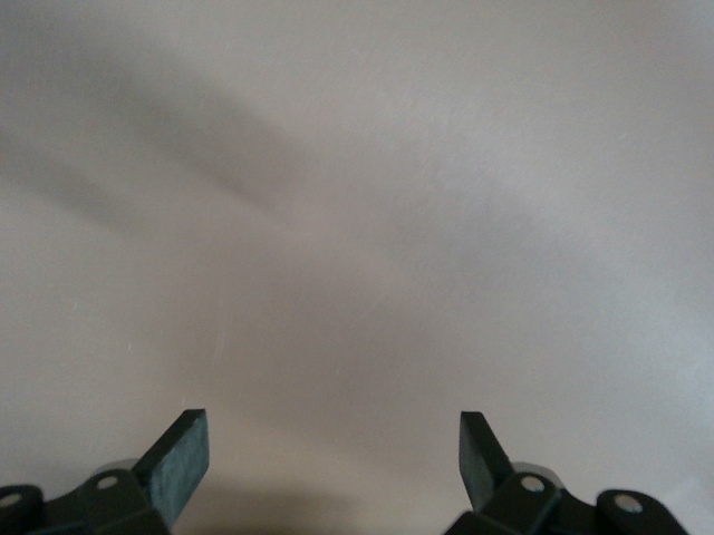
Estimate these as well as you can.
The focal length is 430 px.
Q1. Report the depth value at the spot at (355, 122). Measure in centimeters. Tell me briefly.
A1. From where the picture was taken, the spot at (355, 122) is about 24.3 centimeters away.

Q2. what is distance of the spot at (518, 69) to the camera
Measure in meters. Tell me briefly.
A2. The spot at (518, 69) appears at a camera distance of 0.244 meters.

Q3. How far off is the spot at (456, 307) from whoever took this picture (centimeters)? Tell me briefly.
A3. Looking through the camera, the spot at (456, 307) is about 31.7 centimeters away.

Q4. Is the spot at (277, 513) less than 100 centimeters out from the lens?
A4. yes

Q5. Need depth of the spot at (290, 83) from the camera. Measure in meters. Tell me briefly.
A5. The spot at (290, 83) lies at roughly 0.228 meters from the camera.

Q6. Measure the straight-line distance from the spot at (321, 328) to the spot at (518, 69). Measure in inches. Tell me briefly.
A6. Measured point to point, the spot at (321, 328) and the spot at (518, 69) are 8.0 inches apart.

